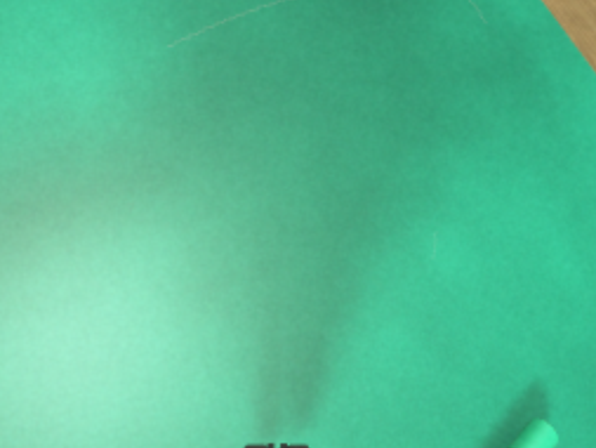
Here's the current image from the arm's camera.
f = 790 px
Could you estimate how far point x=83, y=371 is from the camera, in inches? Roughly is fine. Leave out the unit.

6

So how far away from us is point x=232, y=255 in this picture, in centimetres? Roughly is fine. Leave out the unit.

17

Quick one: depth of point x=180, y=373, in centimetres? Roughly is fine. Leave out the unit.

16

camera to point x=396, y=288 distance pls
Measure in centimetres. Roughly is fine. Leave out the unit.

18

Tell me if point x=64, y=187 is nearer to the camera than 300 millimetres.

yes

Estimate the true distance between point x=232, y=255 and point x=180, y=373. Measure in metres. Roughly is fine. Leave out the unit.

0.03

